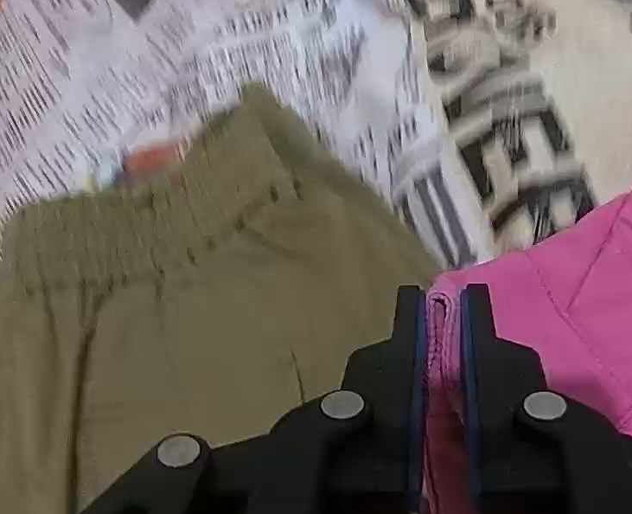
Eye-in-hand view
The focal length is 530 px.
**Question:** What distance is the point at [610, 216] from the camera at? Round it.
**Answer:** Estimated at 12 centimeters.

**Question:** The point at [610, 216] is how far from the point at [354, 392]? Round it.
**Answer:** The distance is about 8 centimeters.

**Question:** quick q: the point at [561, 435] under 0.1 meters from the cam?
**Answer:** yes

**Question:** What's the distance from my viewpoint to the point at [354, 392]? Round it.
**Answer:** 9 centimeters.

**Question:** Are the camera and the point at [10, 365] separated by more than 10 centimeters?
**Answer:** yes

